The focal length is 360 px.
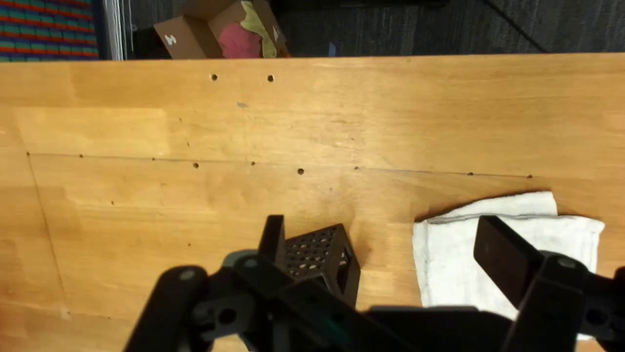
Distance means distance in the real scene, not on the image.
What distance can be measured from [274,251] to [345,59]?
0.367 m

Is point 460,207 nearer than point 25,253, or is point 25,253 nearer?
point 460,207

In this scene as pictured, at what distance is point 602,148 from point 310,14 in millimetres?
1088

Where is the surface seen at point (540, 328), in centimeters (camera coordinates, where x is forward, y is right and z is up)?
(7.9, 5.0, -3.3)

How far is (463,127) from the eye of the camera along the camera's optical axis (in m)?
0.440

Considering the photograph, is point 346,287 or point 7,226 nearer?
point 346,287

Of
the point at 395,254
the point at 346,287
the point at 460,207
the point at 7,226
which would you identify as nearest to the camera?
the point at 346,287

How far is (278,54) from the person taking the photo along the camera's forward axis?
124.4cm

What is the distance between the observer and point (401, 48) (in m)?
1.254

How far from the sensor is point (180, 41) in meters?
1.188

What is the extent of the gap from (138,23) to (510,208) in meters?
1.512

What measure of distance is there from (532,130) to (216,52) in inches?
45.15

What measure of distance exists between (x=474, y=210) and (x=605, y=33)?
108.3 cm

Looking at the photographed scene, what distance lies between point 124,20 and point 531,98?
147.5cm

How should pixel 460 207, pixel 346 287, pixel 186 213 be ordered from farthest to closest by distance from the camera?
pixel 186 213
pixel 460 207
pixel 346 287

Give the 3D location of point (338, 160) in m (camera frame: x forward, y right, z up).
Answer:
(0.485, 0.033, 0.024)

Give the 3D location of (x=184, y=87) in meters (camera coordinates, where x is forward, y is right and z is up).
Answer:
(0.501, -0.181, 0.126)

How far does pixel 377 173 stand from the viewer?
1.576 ft

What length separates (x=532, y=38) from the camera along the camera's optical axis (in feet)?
3.809

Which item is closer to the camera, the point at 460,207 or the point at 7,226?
the point at 460,207

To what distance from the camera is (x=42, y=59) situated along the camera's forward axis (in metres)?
1.103

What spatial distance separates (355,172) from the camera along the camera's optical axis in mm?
485

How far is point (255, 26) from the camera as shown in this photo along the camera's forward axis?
1300 mm
